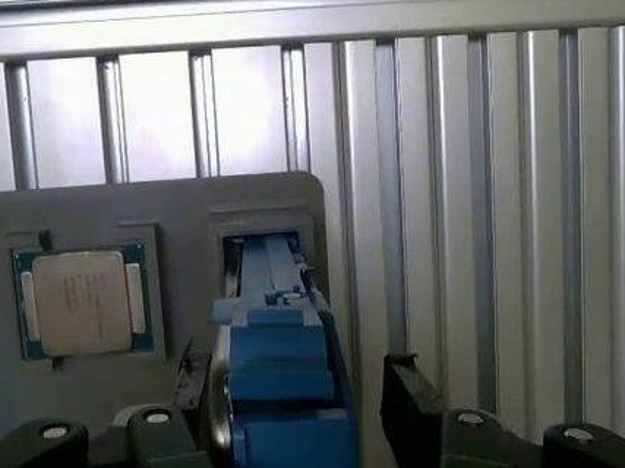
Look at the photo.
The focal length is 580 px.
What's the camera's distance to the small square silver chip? 22.6 cm, roughly.
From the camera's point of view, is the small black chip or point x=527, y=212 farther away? I don't see any small black chip in this image.
